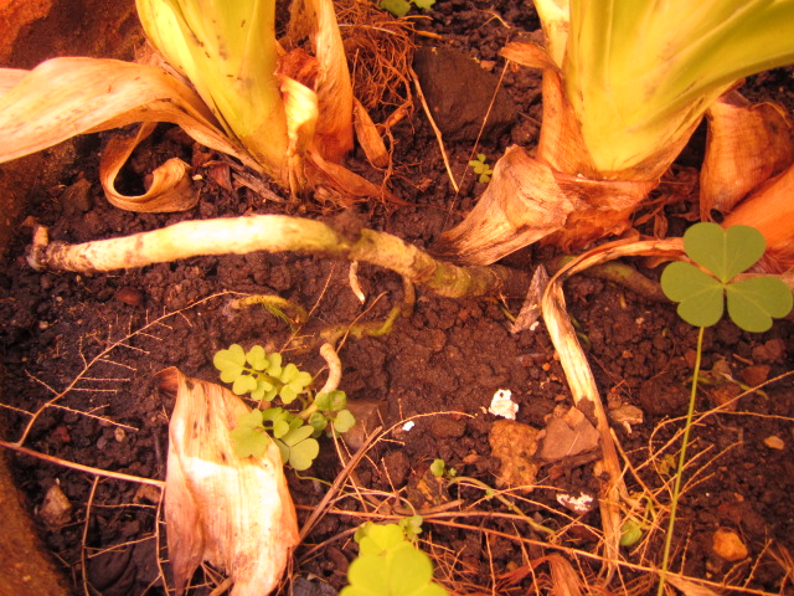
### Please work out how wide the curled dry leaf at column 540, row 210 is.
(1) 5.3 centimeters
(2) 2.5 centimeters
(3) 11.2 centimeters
2

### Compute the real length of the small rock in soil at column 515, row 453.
1.9 centimeters

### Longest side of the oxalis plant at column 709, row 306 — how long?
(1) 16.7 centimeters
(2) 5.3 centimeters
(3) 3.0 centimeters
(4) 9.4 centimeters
4

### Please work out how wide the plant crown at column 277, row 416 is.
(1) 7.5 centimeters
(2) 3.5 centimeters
2

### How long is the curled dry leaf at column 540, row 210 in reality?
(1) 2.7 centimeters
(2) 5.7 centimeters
2

